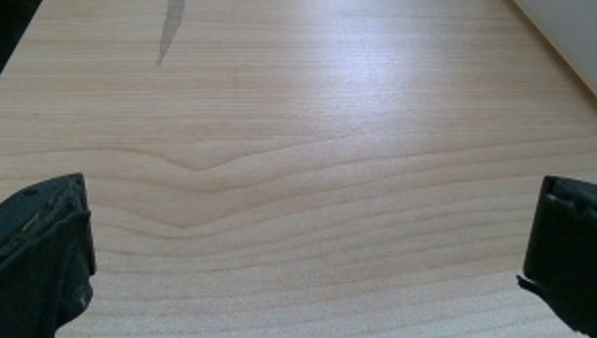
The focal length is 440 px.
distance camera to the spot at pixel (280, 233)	14 centimetres
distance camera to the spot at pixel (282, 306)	12 centimetres
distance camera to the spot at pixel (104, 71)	19 centimetres
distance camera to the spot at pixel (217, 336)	11 centimetres
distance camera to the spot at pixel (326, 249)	13 centimetres
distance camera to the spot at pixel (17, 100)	17 centimetres
